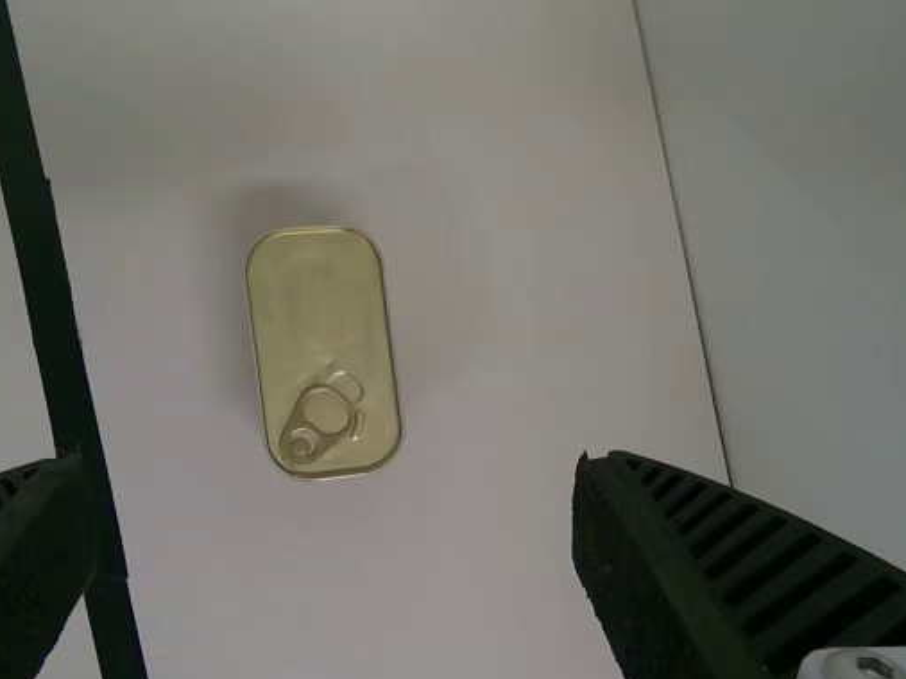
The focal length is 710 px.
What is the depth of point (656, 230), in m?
0.36
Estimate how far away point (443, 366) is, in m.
0.34
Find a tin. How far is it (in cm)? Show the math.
Location: (321, 334)
Endpoints: (307, 226), (338, 476)
Size in the image = sqrt((338 - 307)^2 + (476 - 226)^2) = 252 px
Actual size: about 10.0 cm
Distance from the camera = focal length * actual size / size in the image = 710 * 10.0 / 252 = 28.2 cm
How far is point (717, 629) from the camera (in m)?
0.07
